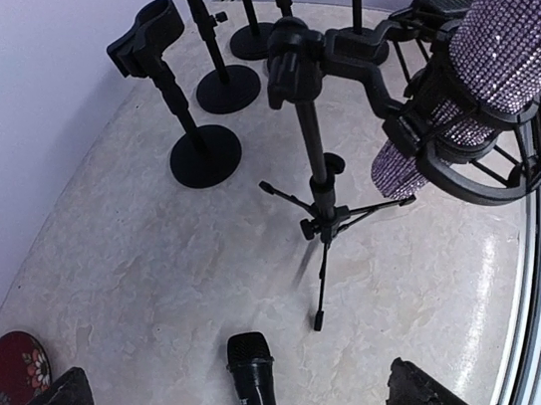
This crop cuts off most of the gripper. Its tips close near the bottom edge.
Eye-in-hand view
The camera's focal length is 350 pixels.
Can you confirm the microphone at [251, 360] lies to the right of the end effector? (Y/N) Y
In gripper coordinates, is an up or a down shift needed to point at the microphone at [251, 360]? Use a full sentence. For pointing at the microphone at [251, 360], the required vertical shift in the gripper frame is down.
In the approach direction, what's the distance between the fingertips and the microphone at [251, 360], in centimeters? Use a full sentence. The forward distance from the fingertips along the gripper's axis to the microphone at [251, 360] is 17.2cm.
